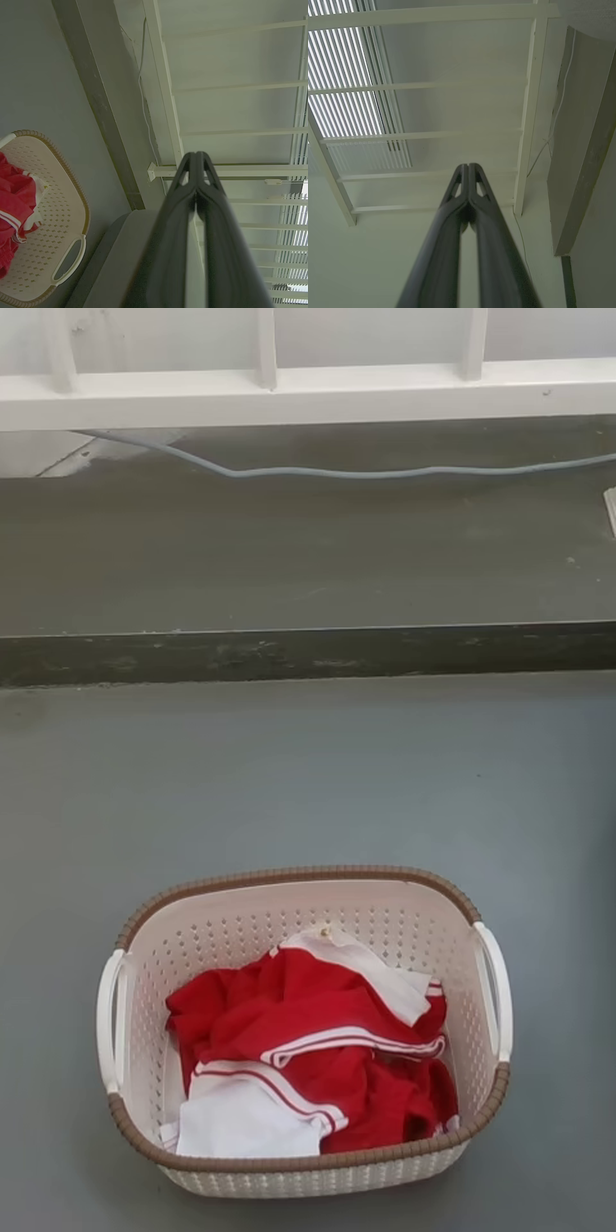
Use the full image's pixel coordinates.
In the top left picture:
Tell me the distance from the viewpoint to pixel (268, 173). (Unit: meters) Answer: 0.825 m or so.
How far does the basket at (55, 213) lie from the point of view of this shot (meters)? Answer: Roughly 0.499 m from the viewpoint.
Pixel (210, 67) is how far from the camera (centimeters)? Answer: It's 84.4 cm away.
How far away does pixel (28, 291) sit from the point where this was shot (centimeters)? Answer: It's 39.0 cm away.
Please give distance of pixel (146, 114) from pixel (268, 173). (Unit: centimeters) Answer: About 59.5 cm.
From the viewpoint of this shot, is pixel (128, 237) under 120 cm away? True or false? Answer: true
